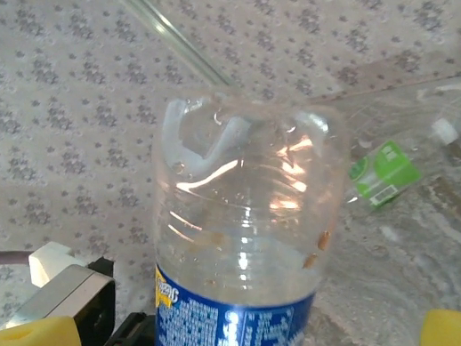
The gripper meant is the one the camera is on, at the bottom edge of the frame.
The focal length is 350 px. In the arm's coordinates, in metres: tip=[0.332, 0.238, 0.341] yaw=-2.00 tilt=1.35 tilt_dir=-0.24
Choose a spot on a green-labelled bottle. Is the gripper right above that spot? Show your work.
Green-labelled bottle: pixel (383, 173)
Going straight down, the gripper lands: below the image
Offset right in the image ≈ 0.010 m
Offset up in the image ≈ 0.303 m
Image right, in the arm's axes = (cos(yaw), sin(yaw)) = (cos(-2.00), sin(-2.00)) = (-0.416, -0.909)
Image up, in the arm's axes = (-sin(yaw), cos(yaw)) = (0.909, -0.416)
Move = offset right * image right + offset up * image up = 0.010 * (-0.416, -0.909) + 0.303 * (0.909, -0.416) = (0.271, -0.135) m
Target = tip + move = (0.332, 0.238) + (0.271, -0.135) = (0.603, 0.103) m
Distance to move = sqrt(0.271^2 + (-0.135)^2) = 0.303 m
Lined up (within 0.02 m)? 0.303 >= 0.02, so no
